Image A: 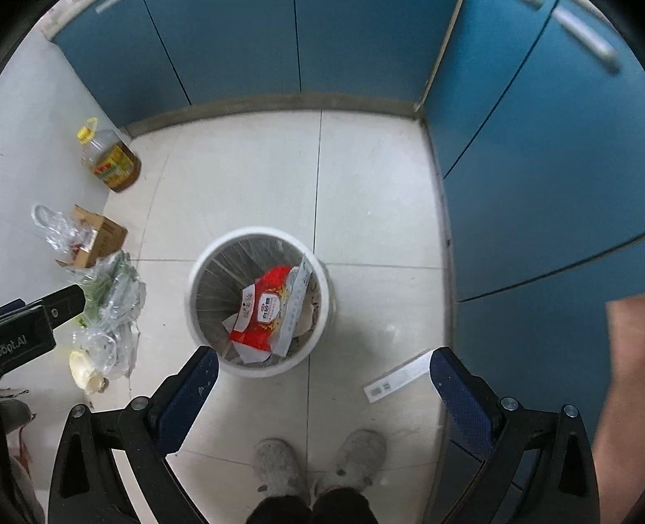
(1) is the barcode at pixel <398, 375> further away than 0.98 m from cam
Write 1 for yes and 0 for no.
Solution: 0
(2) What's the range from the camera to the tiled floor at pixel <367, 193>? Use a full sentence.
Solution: The distance between the lens and the tiled floor at pixel <367, 193> is 0.733 m.
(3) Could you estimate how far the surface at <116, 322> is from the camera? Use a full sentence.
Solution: The distance between the lens and the surface at <116, 322> is 0.555 m.
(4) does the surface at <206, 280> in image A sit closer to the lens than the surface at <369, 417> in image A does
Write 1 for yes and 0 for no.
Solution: 1
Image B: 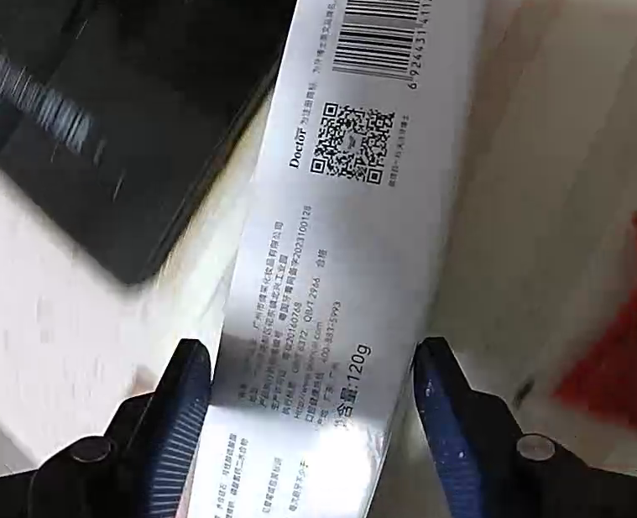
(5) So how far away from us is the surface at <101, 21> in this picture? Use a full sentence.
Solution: The depth of the surface at <101, 21> is 0.158 m.
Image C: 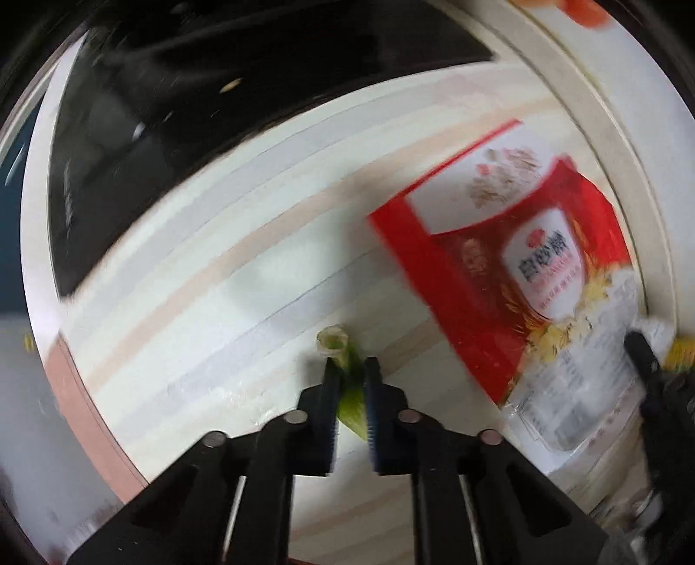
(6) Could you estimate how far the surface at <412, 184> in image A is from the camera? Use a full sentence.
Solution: The distance between the lens and the surface at <412, 184> in image A is 0.745 m.
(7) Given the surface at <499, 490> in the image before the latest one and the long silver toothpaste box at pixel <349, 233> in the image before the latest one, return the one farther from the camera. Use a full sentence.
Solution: Of the two, the surface at <499, 490> in the image before the latest one and the long silver toothpaste box at pixel <349, 233> in the image before the latest one, the farther is the long silver toothpaste box at pixel <349, 233> in the image before the latest one.
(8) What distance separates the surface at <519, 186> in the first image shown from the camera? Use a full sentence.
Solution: The camera is separated from the surface at <519, 186> in the first image shown by 0.317 m.
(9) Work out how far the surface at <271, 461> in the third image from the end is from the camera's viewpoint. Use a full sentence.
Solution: The surface at <271, 461> in the third image from the end is at a depth of 0.473 m.
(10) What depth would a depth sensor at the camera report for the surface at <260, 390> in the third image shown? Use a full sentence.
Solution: The range from the camera to the surface at <260, 390> in the third image shown is 0.124 m.
